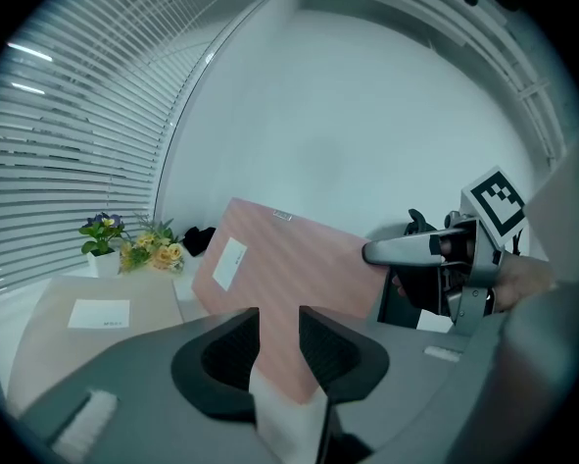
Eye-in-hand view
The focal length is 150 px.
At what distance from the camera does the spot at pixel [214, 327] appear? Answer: About 0.065 meters from the camera.
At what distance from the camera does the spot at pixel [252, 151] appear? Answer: About 0.630 meters from the camera.
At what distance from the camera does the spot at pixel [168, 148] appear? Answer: About 0.354 meters from the camera.
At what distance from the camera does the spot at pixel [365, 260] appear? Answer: About 0.146 meters from the camera.
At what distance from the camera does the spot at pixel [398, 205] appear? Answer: About 0.600 meters from the camera.
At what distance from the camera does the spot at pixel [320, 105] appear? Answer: About 0.571 meters from the camera.
